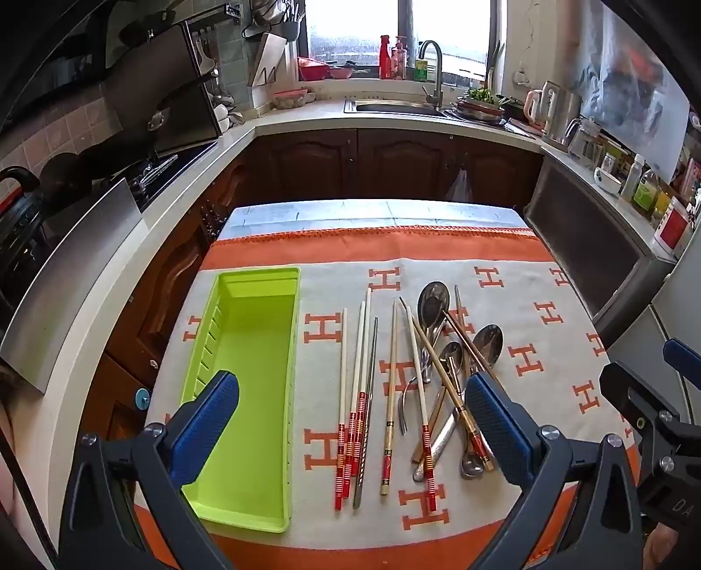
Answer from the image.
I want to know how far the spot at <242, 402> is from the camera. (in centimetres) 26.9 centimetres.
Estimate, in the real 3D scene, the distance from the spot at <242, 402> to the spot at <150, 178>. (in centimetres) 61.1 centimetres.
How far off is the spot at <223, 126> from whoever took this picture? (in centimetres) 70.6 centimetres.
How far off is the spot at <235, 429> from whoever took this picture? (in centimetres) 24.7 centimetres.
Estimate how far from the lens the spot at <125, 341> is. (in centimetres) 30.3 centimetres.
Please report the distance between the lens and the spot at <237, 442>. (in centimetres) 23.8 centimetres.
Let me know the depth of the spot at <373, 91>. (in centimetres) 106.5 centimetres.
